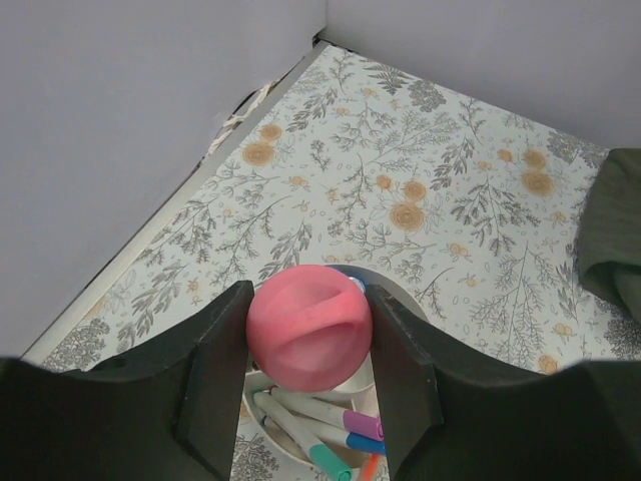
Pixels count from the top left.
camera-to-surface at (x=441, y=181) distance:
49.0 cm
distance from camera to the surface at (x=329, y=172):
49.1 cm
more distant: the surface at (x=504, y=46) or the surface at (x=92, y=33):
the surface at (x=504, y=46)
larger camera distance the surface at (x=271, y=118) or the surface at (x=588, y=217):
the surface at (x=271, y=118)
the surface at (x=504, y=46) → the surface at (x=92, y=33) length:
50.2 cm
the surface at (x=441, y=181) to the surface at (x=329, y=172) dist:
14.0 cm
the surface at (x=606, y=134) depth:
54.3 cm
